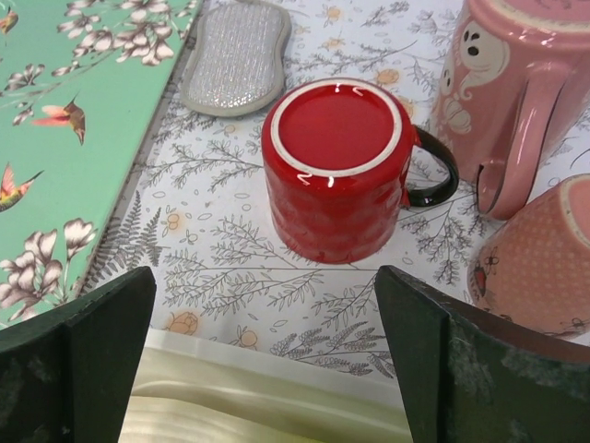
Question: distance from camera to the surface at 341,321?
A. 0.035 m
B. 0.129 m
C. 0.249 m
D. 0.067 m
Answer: C. 0.249 m

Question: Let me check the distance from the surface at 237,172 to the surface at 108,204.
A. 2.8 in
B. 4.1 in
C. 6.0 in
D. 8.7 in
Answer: B. 4.1 in

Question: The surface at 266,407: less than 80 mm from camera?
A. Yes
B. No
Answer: B. No

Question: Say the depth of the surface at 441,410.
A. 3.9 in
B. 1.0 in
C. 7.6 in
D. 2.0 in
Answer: A. 3.9 in

